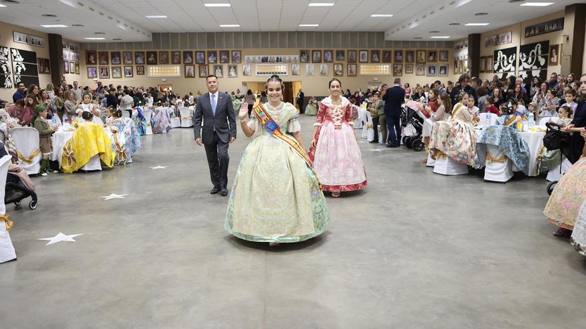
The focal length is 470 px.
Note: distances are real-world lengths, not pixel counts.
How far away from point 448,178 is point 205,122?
3.75 metres

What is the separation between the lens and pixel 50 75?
20.1m

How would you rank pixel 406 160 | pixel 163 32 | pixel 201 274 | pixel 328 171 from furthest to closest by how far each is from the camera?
pixel 163 32 → pixel 406 160 → pixel 328 171 → pixel 201 274

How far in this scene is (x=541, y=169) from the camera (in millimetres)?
6883

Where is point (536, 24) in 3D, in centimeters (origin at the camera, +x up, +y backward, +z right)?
(501, -1688, 868)

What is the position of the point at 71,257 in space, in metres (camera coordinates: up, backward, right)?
(-0.78, -3.94, -1.84)

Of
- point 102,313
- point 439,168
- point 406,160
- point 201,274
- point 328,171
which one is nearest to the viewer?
point 102,313

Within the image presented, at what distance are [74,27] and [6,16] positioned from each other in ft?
10.5

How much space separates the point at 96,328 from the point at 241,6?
1480 centimetres

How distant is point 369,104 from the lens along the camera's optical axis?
46.3ft

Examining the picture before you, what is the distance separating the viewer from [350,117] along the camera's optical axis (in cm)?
627

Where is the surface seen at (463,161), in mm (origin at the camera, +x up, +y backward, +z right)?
(50, -7141, 2568)

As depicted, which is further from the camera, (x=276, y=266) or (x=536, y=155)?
(x=536, y=155)

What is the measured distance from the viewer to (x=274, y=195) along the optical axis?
3.90 meters

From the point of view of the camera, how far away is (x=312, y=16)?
1852 centimetres

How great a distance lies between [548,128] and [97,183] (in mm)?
6222

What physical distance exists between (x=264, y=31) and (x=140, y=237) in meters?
20.5

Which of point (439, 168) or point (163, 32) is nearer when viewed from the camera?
point (439, 168)

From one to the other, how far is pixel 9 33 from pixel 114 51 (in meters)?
7.45

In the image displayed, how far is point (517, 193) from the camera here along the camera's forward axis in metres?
6.07

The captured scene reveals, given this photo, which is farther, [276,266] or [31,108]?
[31,108]

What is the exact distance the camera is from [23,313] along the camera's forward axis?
9.62ft

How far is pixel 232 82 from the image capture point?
24391 millimetres
